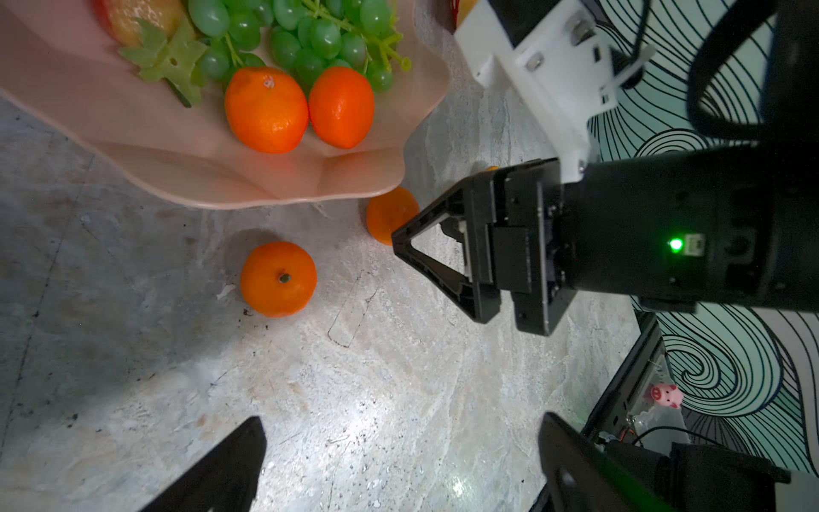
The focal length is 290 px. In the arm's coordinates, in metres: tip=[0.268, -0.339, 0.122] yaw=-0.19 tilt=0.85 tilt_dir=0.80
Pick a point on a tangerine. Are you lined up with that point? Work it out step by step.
Tangerine: pixel (277, 281)
Where the gripper would land if lowered vertically: (308, 380)
Error right in the picture ≈ -0.029 m
Error up in the picture ≈ 0.054 m
Picture right, in the arm's axes = (cos(yaw), sin(yaw)) = (cos(-0.19), sin(-0.19)) = (0.982, -0.189)
Picture up, in the arm's axes = (-sin(yaw), cos(yaw)) = (0.189, 0.982)
Move = error right * picture right + error up * picture up = -0.029 * (0.982, -0.189) + 0.054 * (0.189, 0.982) = (-0.018, 0.059) m
New position = tip + move = (0.268, -0.339) + (-0.018, 0.059) = (0.250, -0.280) m
Distance to move = sqrt((-0.018)^2 + 0.059^2) = 0.062 m
Lined up (within 0.02 m)? 0.062 >= 0.02, so no
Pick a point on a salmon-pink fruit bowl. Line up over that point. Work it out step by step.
Salmon-pink fruit bowl: pixel (66, 79)
Where the gripper would land if lowered vertically: (308, 380)
Error right in the picture ≈ -0.116 m
Error up in the picture ≈ 0.123 m
Picture right, in the arm's axes = (cos(yaw), sin(yaw)) = (cos(-0.19), sin(-0.19)) = (0.982, -0.189)
Picture up, in the arm's axes = (-sin(yaw), cos(yaw)) = (0.189, 0.982)
Move = error right * picture right + error up * picture up = -0.116 * (0.982, -0.189) + 0.123 * (0.189, 0.982) = (-0.091, 0.143) m
New position = tip + move = (0.268, -0.339) + (-0.091, 0.143) = (0.177, -0.196) m
Distance to move = sqrt((-0.091)^2 + 0.143^2) = 0.169 m
Already lined up (within 0.02 m)? 0.169 >= 0.02, so no
